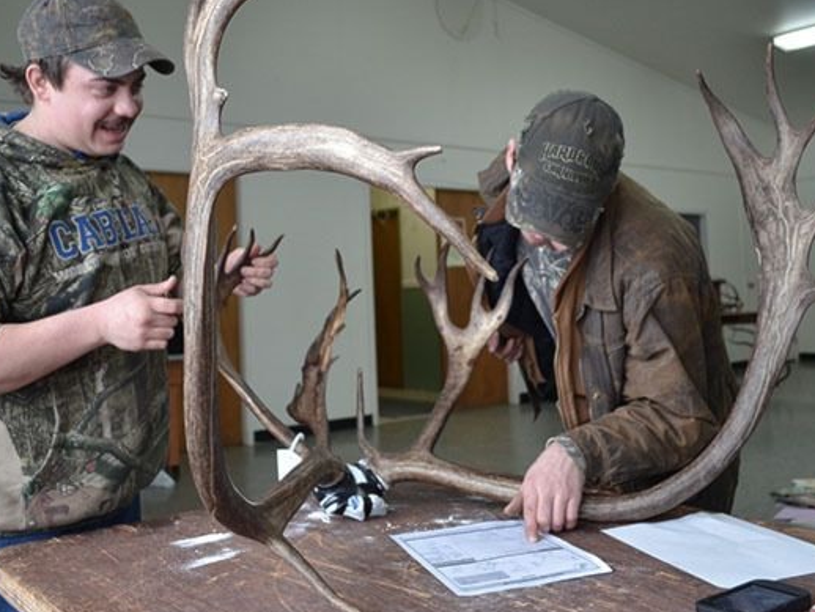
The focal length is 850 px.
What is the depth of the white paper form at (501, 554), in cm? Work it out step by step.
Opposite edges: (391, 535), (611, 571)
Physical size ≈ 35.5 cm
Size in the image = sqrt((611 - 391)^2 + (571 - 535)^2) = 223 px
Distance = focal length * physical size / size in the image = 850 * 35.5 / 223 = 135.3 cm
